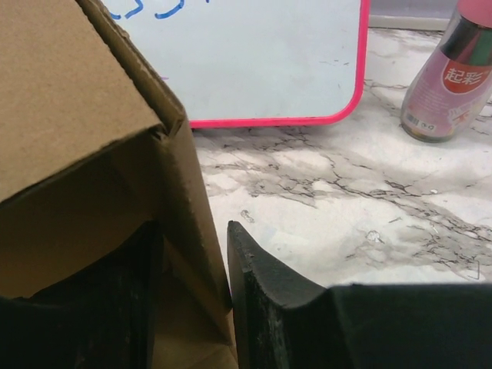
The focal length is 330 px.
Query: If the pink-capped bottle at (488, 30) were pushed farther away from the gripper in the camera view, which side of the gripper would it end up on, left or right?
Result: Right
Query: Which vertical edge of the picture, right or left, is furthest from the pink-capped bottle at (488, 30)?
Result: Left
